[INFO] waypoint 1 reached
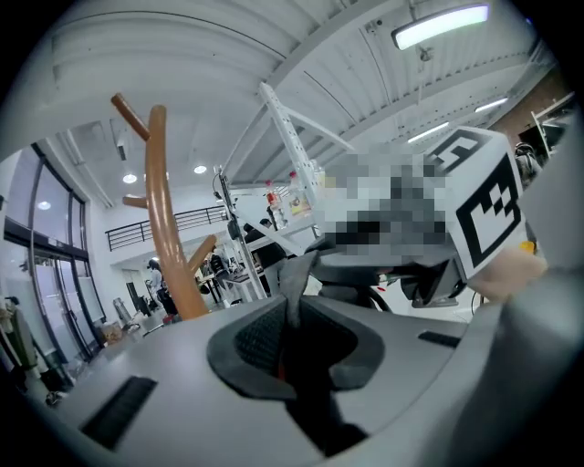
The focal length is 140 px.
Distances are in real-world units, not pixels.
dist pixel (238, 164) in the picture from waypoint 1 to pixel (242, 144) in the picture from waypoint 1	13 cm
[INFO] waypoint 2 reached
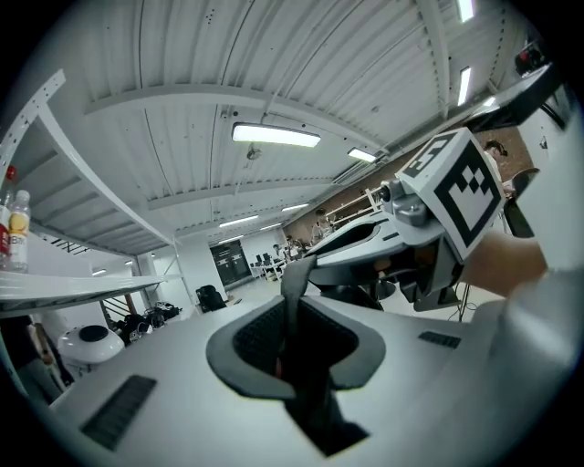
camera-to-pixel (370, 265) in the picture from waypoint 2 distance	10 cm
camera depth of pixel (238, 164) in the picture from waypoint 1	67 cm
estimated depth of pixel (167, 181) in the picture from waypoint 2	176 cm
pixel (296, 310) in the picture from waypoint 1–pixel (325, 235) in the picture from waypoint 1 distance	9 cm
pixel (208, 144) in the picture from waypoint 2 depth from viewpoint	152 cm
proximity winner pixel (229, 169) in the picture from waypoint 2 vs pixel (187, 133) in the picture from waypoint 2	Pixel (187, 133) in the picture from waypoint 2
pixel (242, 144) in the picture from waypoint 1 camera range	57 cm
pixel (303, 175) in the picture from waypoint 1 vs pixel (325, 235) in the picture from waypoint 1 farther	Pixel (303, 175) in the picture from waypoint 1
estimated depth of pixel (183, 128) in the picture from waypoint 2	110 cm
